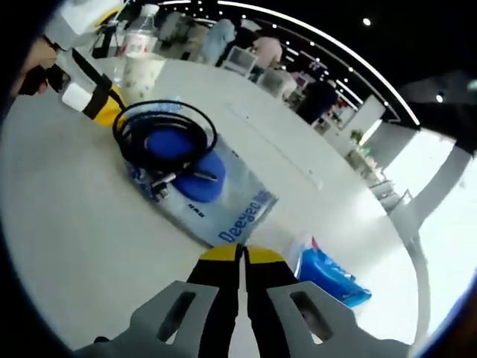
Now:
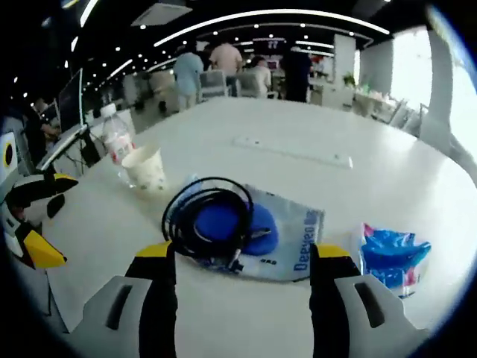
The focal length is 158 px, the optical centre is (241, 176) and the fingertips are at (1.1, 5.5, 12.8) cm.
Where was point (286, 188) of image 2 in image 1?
[253, 163]
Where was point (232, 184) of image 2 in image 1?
[207, 124]
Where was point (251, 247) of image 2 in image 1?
[186, 186]
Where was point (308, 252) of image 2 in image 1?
[243, 227]
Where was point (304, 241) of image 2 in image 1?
[244, 214]
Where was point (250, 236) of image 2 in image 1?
[192, 172]
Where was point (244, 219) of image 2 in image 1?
[197, 152]
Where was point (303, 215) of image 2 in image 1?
[256, 191]
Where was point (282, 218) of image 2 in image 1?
[233, 180]
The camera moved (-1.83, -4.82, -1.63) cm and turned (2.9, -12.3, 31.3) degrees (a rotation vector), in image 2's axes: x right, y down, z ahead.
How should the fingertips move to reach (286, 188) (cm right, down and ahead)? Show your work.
Same point in image 1: (253, 163)
Lens distortion: small
Corrected for the turn = (253, 163) rotated by (-2.9, 12.3, -31.3) degrees = (280, 157)
Shift in y = 157 - 188 = -31 px
Pixels from centre = 157 - 176 = -19 px
Depth = (focal length * move down - pixels from centre * move ahead) / shift = (158 * (-4.82) - (-19) * (-1.63)) / (-31) = (-761.56 - 30.97) / (-31) = -792.53 / (-31) = 25.6 cm
Right of the camera: about 7.5 cm
Down from the camera: about 2.0 cm
Offset = (right, down, depth) - fingertips = (7.5, 2.0, 25.6) - (1.1, 5.5, 12.8) = (6.4, -3.5, 12.8) cm
Between the fingers? no
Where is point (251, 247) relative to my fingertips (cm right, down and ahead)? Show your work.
Same point in image 1: (186, 186)
Lens distortion: too large to triangulate
Depth: about 16.5 cm
Right of the camera: about 1.1 cm
Down from the camera: about 8.1 cm
Offset = (right, down, depth) - fingertips = (1.1, 8.1, 16.5) - (1.1, 5.5, 12.8) = (0.0, 2.6, 3.7) cm
Between the fingers? no
